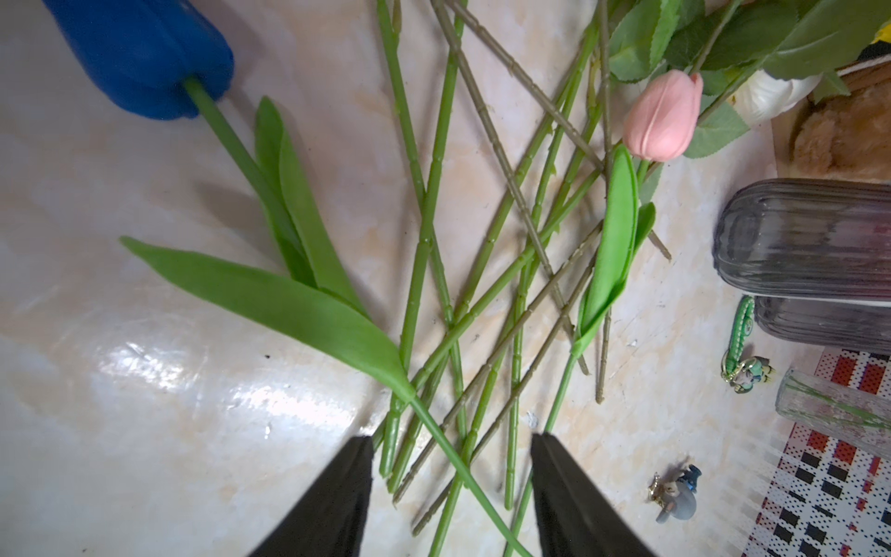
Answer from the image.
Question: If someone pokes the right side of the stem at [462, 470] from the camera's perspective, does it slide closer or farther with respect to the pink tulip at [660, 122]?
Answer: farther

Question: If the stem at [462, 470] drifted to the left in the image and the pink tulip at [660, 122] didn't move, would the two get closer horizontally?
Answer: no

